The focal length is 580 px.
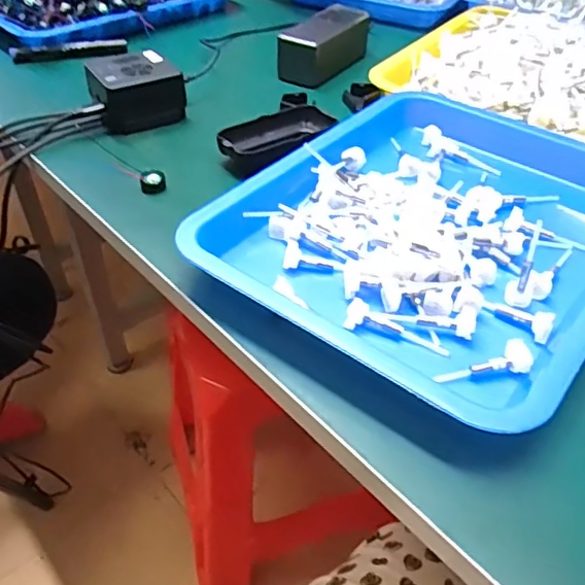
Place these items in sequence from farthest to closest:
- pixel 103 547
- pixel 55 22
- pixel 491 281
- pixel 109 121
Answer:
pixel 103 547 > pixel 55 22 > pixel 109 121 > pixel 491 281

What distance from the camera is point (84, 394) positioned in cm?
120.7

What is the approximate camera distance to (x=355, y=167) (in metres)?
0.500

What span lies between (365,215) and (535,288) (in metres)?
0.127

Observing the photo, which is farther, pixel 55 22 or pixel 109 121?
pixel 55 22

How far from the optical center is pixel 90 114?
562 millimetres

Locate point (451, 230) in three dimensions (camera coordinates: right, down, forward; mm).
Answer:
(115, -45, 423)

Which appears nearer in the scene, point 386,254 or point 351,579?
point 386,254

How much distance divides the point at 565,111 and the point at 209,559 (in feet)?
2.509

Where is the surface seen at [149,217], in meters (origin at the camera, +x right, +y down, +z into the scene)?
(-0.116, -0.061, 0.475)

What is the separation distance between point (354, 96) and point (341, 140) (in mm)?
128

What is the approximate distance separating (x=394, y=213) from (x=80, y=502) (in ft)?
2.988

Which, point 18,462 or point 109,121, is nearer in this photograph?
point 109,121

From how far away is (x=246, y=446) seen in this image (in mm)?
748

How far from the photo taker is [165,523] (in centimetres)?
108.2

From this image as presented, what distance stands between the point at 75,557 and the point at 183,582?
0.640ft

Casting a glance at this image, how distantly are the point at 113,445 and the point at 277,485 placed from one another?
458mm

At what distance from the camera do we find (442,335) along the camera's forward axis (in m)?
0.370

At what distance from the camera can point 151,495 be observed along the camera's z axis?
3.604 feet

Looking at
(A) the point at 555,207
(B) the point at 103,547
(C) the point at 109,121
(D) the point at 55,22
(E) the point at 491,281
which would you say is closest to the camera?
(E) the point at 491,281

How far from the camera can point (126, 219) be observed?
0.464 m

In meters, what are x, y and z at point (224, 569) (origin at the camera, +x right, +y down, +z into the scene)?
(-0.105, 0.426, 0.900)

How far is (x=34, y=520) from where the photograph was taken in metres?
1.056
